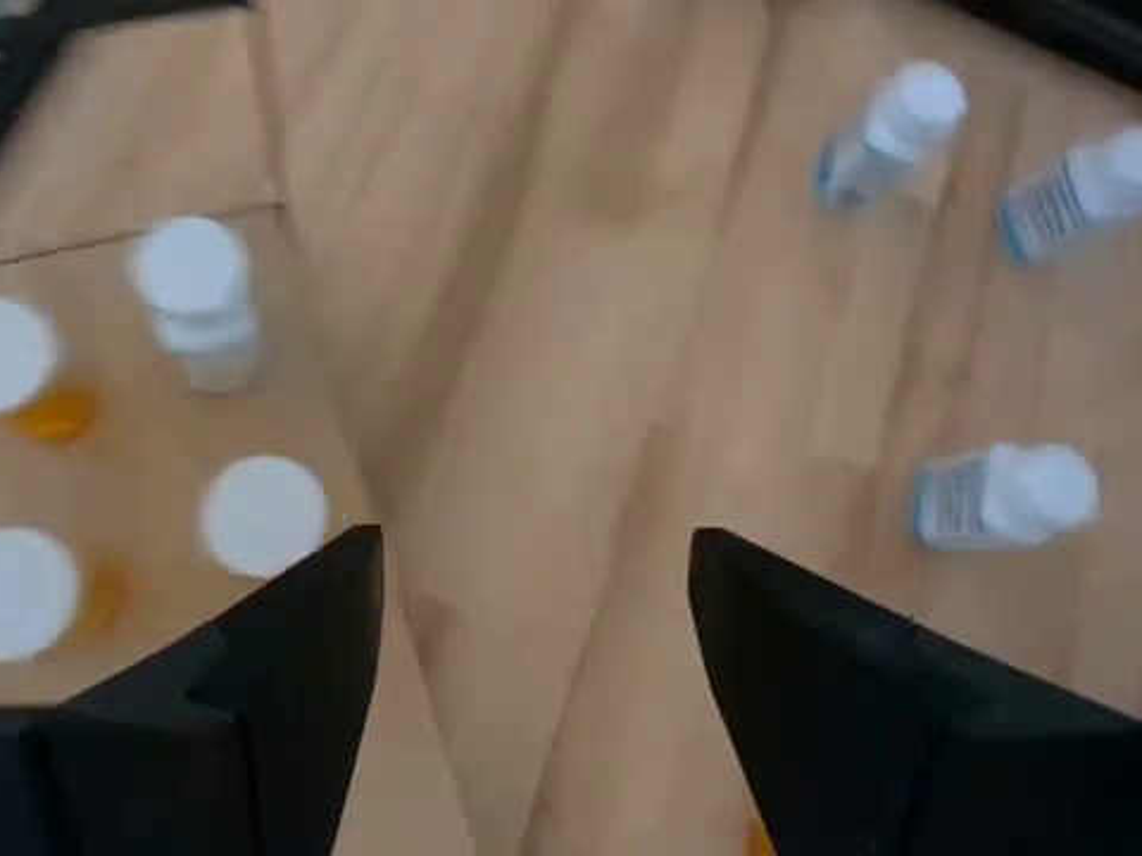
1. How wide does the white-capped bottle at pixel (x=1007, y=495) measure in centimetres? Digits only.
5.4
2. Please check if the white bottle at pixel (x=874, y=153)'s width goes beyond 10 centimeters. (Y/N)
N
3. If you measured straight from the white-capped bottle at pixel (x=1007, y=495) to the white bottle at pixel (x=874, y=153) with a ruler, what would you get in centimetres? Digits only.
20.5
